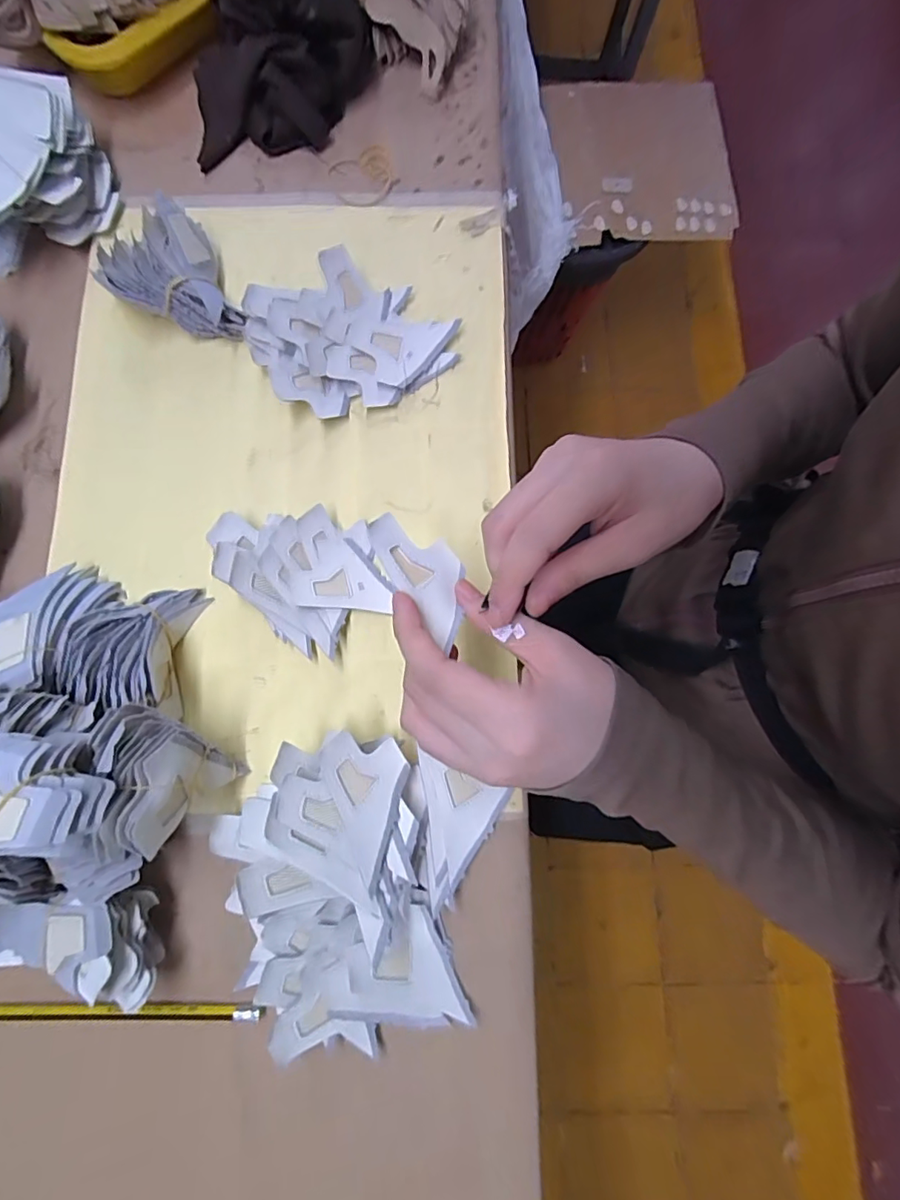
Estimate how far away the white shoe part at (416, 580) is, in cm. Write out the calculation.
Endpoints: (370, 522), (458, 632)
Actual size: about 6.9 cm
Size in the image = sqrt((458 - 370)^2 + (632 - 522)^2) = 141 px
Focal length: about 530 px
Distance from the camera = focal length * actual size / size in the image = 530 * 6.9 / 141 = 25.9 cm
